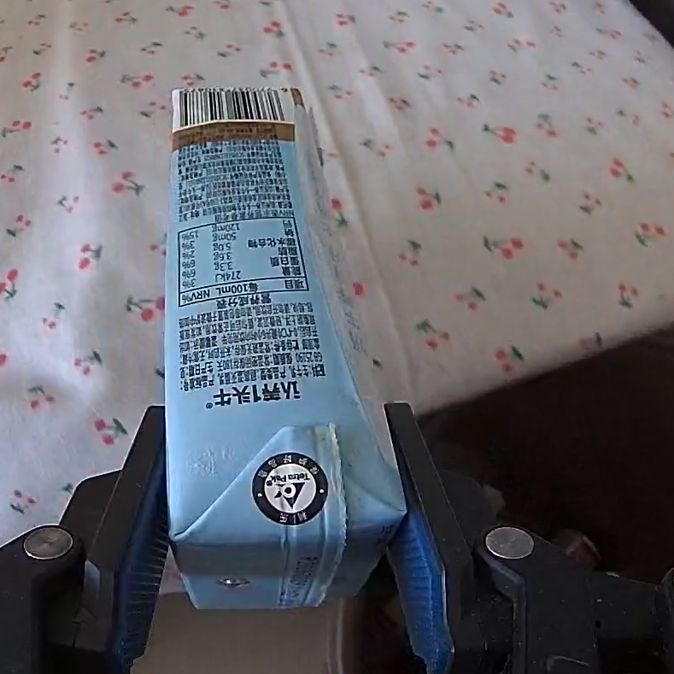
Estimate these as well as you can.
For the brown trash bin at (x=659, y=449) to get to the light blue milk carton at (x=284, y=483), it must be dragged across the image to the left.
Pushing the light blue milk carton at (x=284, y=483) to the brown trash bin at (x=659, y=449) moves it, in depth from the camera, farther
